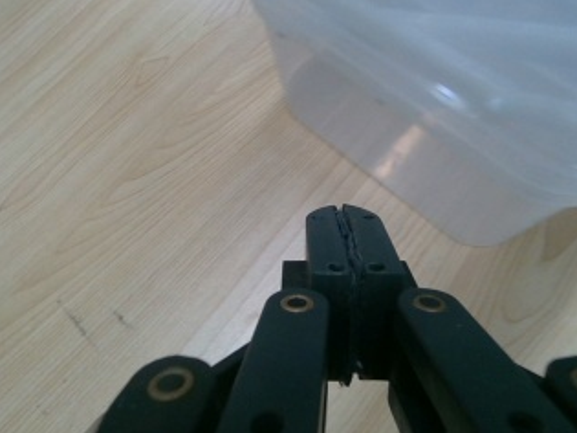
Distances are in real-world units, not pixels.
The spot at (101, 367) lies at a distance from the spot at (108, 349) of about 10 millimeters.
Along the camera's viewing axis, the spot at (532, 299) is 214 millimeters out.
Measured from the camera, the spot at (101, 367) is 228 millimeters away.
Along the optical axis, the spot at (207, 37) is offset behind the spot at (33, 355) by 61 millimeters.
The real-world distance between the spot at (15, 226) and the spot at (297, 189) is approximately 186 millimeters.
Taking depth into account, the spot at (33, 355) and the spot at (207, 37) are 239 millimeters apart.
